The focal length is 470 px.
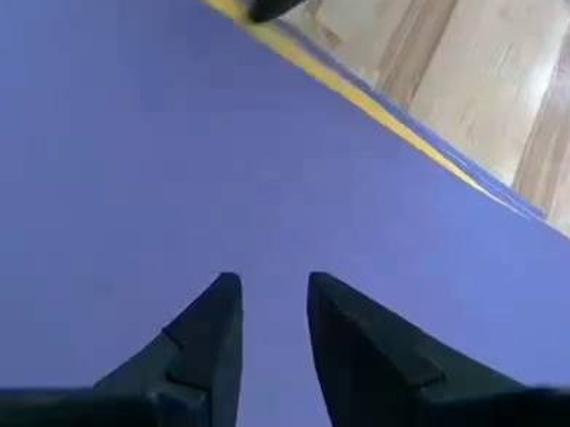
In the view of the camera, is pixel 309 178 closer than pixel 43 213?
No

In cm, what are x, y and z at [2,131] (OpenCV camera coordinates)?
(-8.8, -2.5, 13.8)

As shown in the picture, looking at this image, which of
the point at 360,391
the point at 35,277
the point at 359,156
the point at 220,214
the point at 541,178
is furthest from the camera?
the point at 541,178

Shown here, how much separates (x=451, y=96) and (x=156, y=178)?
14.8 cm

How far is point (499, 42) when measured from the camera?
251 mm

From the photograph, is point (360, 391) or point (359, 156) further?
point (359, 156)

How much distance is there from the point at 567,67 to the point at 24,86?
27.5 centimetres

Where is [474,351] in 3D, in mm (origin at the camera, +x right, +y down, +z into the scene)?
(84, 62, 218)

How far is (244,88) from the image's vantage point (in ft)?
0.587

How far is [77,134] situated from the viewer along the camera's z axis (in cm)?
14.8

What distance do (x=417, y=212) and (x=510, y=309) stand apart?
0.070 metres

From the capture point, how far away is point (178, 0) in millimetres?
171

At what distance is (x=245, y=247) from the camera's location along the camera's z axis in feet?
0.563

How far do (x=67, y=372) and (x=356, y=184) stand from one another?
128 millimetres

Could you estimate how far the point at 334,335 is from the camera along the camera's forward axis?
0.289 feet

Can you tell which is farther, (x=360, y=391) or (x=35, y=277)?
(x=35, y=277)

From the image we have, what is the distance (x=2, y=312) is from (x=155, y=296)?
0.046 meters

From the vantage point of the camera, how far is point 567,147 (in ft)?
0.876

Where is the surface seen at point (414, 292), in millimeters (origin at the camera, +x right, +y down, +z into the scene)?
(54, 34, 207)

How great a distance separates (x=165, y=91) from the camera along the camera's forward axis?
164 millimetres

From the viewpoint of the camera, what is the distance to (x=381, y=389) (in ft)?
0.228

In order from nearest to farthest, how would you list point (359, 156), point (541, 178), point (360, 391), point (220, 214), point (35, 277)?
point (360, 391) → point (35, 277) → point (220, 214) → point (359, 156) → point (541, 178)

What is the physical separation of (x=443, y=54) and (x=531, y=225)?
0.311 ft
